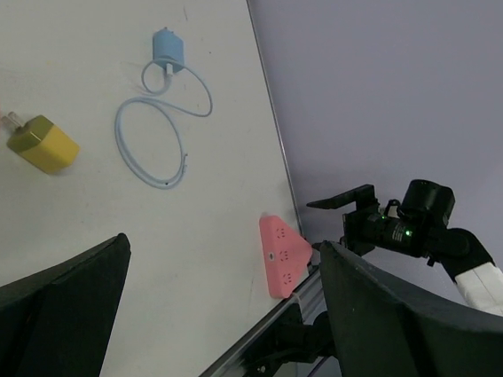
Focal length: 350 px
Measured against the claw, the blue charger plug at pixel column 166, row 43 lies left.
The axial distance from the jaws to the blue charger plug at pixel column 166, row 43 is 394 millimetres.
